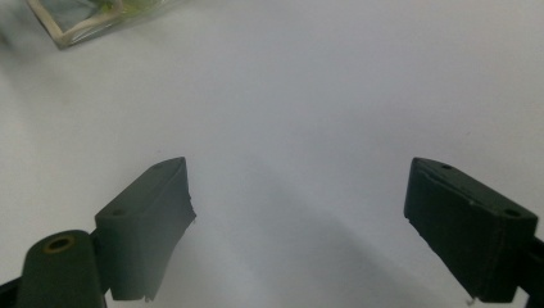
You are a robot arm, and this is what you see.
farther from viewpoint pixel 521,99 vs pixel 529,265: Pixel 521,99.
closest between pixel 508,243 and pixel 481,62: Pixel 508,243.
pixel 406,21/pixel 415,76 closer to camera: Pixel 415,76.
pixel 521,99 to pixel 415,76 straight line: 6 cm.
pixel 109,139 depth from viewpoint: 19 cm.
